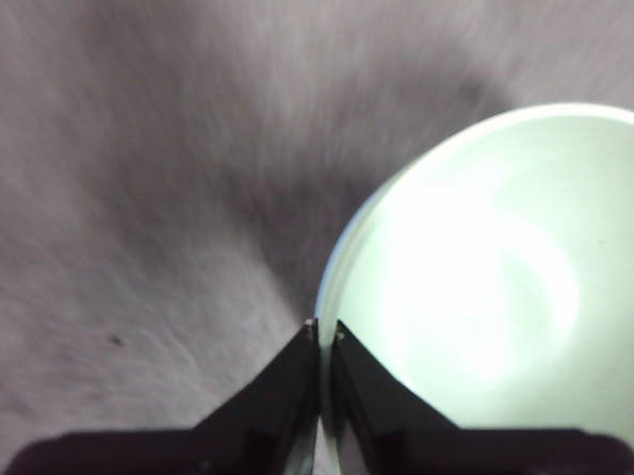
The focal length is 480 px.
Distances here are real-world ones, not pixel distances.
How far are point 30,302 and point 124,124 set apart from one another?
84 millimetres

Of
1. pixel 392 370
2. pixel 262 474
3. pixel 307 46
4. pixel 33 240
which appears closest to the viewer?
pixel 262 474

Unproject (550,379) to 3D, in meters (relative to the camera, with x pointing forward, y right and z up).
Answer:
(0.169, 0.082, -0.050)

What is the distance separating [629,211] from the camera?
15.2 centimetres

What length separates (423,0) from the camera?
23.5 cm

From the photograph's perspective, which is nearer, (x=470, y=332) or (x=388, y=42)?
(x=470, y=332)

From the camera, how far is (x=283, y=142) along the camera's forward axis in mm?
220

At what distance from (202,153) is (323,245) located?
67 millimetres

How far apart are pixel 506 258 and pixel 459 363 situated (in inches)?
1.63

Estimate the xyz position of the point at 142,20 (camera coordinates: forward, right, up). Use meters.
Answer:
(0.217, -0.077, 0.096)

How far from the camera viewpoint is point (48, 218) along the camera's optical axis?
0.205m

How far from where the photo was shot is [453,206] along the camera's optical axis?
0.520 feet

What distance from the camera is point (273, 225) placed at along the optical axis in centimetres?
21.6

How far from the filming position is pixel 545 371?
0.170 metres

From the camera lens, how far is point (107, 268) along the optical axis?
0.676 ft

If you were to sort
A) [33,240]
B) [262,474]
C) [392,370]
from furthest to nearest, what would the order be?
1. [33,240]
2. [392,370]
3. [262,474]

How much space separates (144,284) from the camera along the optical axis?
0.207m

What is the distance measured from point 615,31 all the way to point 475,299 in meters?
0.174

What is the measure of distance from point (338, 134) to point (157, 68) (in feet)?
0.279

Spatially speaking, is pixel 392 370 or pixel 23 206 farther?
pixel 23 206

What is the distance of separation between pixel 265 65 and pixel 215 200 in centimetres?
6.6

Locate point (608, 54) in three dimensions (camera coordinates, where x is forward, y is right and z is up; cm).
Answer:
(24.3, 14.7, 9.2)

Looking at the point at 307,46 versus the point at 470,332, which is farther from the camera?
the point at 307,46
